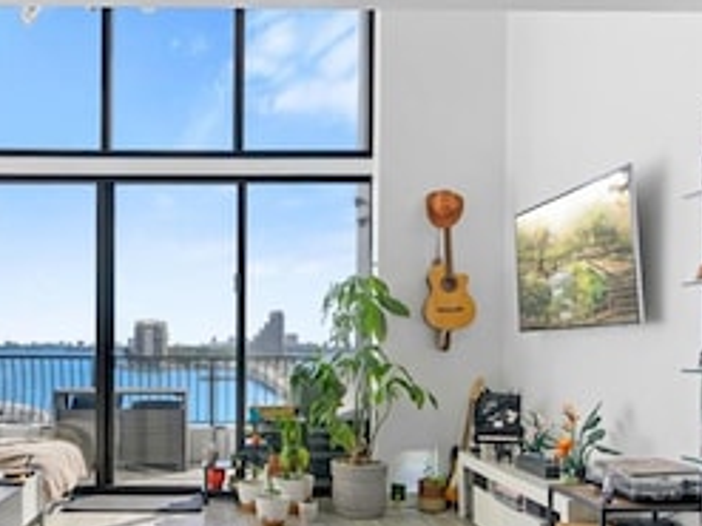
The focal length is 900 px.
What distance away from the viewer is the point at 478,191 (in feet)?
22.6

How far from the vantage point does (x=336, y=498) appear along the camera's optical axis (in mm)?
6004

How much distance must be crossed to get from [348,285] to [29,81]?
2.96 meters

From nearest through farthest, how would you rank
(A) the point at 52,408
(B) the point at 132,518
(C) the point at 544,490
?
(C) the point at 544,490, (B) the point at 132,518, (A) the point at 52,408

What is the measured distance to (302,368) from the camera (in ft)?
21.2

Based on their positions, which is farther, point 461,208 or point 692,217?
point 461,208

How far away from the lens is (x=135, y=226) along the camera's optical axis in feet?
22.3

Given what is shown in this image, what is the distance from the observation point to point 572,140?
5.60 m

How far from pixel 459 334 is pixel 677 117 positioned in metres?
2.70

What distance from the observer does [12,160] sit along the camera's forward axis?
669cm

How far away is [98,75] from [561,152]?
3.50 meters

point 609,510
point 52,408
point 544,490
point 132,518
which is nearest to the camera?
point 609,510

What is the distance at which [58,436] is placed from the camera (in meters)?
6.56

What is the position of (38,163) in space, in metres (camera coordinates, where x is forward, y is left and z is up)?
(6.72, 2.40, 0.76)

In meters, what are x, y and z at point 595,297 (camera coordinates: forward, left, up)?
(4.90, -1.23, -0.20)

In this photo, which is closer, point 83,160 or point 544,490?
point 544,490

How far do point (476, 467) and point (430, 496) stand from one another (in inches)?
26.1

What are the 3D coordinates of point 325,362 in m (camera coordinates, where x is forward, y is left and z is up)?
(6.38, 0.20, -0.72)

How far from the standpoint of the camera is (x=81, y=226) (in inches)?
266

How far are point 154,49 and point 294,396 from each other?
2.88m

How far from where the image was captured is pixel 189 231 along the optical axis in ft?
22.5

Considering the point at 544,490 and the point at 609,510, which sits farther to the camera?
the point at 544,490

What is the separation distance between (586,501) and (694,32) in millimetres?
2053
